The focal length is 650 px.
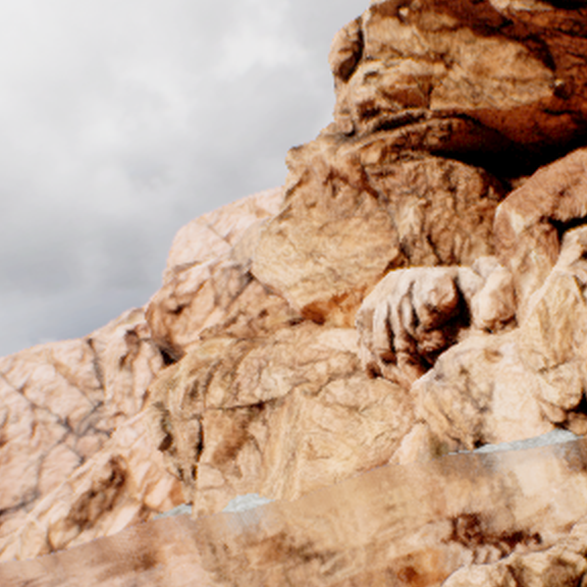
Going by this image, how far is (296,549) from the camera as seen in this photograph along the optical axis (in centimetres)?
3074

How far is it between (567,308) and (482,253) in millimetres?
21642

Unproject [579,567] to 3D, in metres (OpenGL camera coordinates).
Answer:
(5.92, -5.62, -12.06)

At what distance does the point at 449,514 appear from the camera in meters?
26.4

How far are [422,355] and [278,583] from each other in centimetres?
2730

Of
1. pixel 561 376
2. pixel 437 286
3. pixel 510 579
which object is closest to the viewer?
pixel 510 579

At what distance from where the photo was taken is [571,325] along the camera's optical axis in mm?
31076

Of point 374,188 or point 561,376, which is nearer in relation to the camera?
point 561,376

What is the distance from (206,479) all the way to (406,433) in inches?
760

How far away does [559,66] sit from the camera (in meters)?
41.0

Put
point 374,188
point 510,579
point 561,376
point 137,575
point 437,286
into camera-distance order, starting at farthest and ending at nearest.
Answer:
point 374,188
point 437,286
point 137,575
point 561,376
point 510,579

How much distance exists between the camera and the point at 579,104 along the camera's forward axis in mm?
42994

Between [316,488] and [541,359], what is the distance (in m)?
21.3

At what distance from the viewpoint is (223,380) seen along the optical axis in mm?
61764

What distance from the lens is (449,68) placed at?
47.7 meters

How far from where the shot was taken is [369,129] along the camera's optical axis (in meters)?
53.6

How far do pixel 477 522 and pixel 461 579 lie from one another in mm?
12870

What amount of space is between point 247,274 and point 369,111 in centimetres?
3228

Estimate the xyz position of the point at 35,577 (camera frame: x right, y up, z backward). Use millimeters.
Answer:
(-21711, -24287, -55162)

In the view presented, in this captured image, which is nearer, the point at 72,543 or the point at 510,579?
the point at 510,579

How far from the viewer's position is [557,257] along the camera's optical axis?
39.1 metres

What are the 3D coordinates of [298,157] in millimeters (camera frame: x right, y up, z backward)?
(914, 11311, -61493)
